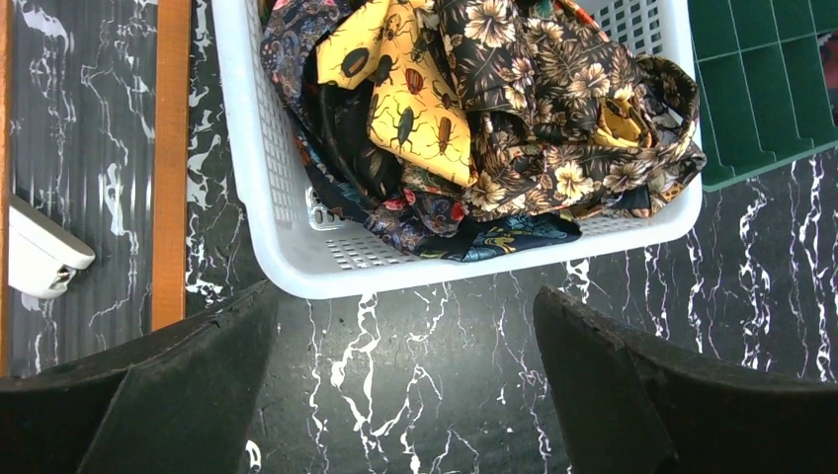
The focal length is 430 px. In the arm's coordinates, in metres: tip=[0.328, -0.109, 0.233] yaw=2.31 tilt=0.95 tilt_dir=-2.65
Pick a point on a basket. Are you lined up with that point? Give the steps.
Basket: pixel (324, 259)
Where the gripper would land if lowered straight down: (344, 275)
Gap right in the picture ≈ -0.008 m
Gap up in the picture ≈ 0.010 m
Picture right, in the arm's axes = (cos(yaw), sin(yaw)) = (cos(2.31), sin(2.31)) = (-0.674, 0.739)
Picture up, in the arm's axes = (-sin(yaw), cos(yaw)) = (-0.739, -0.674)
Move = gap right * picture right + gap up * picture up = -0.008 * (-0.674, 0.739) + 0.010 * (-0.739, -0.674) = (-0.002, -0.013) m
Target = tip + move = (0.328, -0.109) + (-0.002, -0.013) = (0.326, -0.122) m
Length of the move = sqrt((-0.002)^2 + (-0.013)^2) = 0.013 m
Lined up (within 0.02 m)? 0.013 < 0.02, so yes
